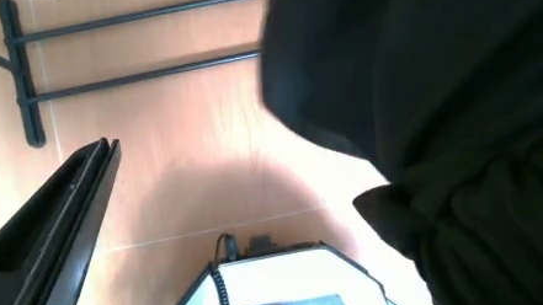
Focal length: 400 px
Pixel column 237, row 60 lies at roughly 110 cm from the camera.
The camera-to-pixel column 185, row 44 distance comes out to 109 cm.
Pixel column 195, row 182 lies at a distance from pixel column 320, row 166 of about 34 cm.
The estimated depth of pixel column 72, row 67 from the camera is 105 cm.
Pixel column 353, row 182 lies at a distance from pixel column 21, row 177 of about 90 cm.
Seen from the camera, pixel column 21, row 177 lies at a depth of 102 cm.
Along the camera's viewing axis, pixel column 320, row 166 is 113 cm out.
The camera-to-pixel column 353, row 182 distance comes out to 114 cm.
